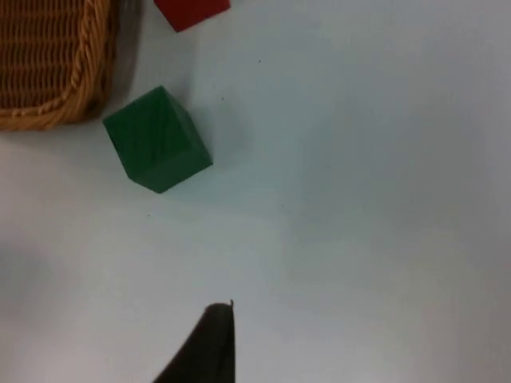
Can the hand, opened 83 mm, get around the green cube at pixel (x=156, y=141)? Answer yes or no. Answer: yes
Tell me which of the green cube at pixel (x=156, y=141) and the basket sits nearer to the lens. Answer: green cube
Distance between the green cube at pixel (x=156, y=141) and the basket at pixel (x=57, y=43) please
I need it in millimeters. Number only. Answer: 153
